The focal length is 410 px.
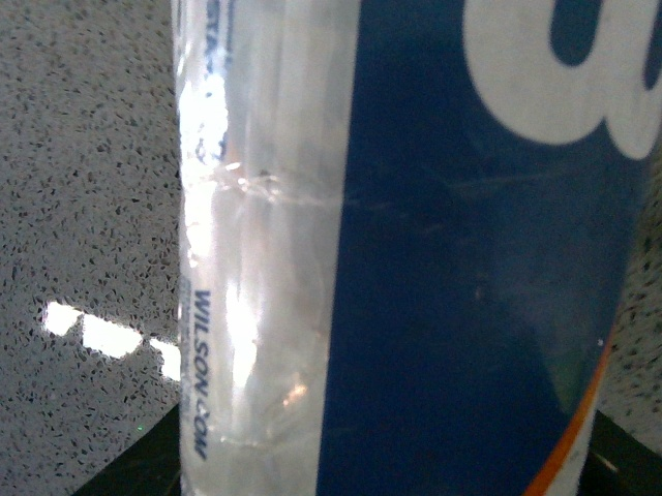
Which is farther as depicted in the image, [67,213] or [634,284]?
[67,213]

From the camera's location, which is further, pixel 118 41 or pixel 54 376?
pixel 54 376

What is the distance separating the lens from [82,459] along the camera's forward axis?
16.1 cm

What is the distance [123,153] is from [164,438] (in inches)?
4.39

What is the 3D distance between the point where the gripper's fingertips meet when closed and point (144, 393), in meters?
0.095

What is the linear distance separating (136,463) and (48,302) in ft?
0.419

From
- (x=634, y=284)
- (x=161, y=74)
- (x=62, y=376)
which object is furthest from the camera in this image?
(x=62, y=376)

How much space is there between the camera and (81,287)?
6.01 inches

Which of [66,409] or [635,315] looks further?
[66,409]

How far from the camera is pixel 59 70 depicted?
0.147 m

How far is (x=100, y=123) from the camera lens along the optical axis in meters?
0.144

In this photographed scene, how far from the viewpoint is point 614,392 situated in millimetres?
113

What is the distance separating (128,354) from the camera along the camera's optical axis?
0.150 m

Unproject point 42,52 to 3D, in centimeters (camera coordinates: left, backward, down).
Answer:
(10.5, -14.8, -7.3)

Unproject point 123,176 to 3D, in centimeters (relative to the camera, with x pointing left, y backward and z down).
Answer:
(7.3, -14.4, -2.7)

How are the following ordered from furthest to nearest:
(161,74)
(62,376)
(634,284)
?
1. (62,376)
2. (161,74)
3. (634,284)

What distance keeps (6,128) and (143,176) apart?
2.49 inches

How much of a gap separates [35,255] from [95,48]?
8.1 cm

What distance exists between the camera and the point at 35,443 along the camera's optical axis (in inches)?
6.53

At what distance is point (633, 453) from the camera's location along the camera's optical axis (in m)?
0.064

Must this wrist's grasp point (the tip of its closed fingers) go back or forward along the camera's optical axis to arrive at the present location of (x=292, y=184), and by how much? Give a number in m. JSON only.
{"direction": "back", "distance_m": 0.047}

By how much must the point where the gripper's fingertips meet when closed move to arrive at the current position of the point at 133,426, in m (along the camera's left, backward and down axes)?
(0.082, -0.052, 0.042)

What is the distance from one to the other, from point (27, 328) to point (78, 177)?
2.56 inches

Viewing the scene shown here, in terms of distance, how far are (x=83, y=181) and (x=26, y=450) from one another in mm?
114

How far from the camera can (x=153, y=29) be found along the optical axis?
0.136 meters

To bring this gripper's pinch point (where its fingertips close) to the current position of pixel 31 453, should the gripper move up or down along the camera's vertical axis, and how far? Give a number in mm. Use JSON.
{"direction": "down", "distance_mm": 59}

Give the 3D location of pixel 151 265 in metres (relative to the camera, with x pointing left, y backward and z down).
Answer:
(0.063, -0.144, 0.004)
